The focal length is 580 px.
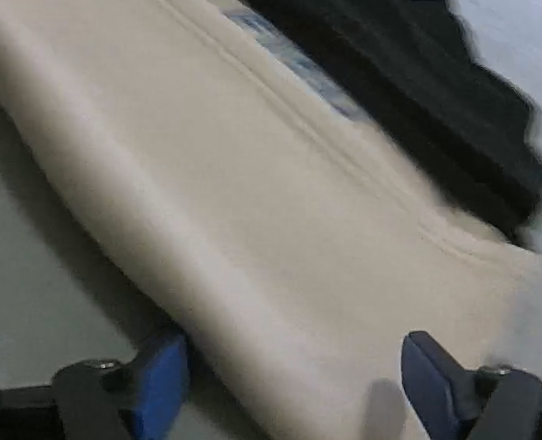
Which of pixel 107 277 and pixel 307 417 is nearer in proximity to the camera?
pixel 307 417

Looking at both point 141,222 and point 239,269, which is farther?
point 239,269

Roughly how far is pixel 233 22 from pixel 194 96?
0.229ft

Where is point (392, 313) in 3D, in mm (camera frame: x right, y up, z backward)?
(41, -32, -194)

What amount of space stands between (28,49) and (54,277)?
7.1 centimetres

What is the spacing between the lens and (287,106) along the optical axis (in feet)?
0.782

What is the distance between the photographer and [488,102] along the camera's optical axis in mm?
326

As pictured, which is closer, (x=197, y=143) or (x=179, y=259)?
(x=179, y=259)

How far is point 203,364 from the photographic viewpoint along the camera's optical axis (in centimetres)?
16.4

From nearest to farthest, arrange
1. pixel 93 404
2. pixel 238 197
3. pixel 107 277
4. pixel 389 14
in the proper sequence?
pixel 93 404 < pixel 107 277 < pixel 238 197 < pixel 389 14

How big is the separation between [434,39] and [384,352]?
24.8cm

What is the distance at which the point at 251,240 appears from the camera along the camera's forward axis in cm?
19.0

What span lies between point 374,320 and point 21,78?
0.134m

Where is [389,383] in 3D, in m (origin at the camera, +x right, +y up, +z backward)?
(0.034, -0.047, -0.160)

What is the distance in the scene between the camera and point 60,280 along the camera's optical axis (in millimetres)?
159

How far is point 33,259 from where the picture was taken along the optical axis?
0.159m

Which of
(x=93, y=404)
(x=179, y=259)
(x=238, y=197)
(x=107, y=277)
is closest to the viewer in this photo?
(x=93, y=404)

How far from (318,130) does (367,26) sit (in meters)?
0.113

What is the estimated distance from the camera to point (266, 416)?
0.468ft

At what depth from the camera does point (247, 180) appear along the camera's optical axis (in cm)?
20.5

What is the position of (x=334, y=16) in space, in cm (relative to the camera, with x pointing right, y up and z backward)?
(3.3, 10.8, -29.5)

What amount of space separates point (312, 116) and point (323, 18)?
77mm

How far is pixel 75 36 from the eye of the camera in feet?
0.685
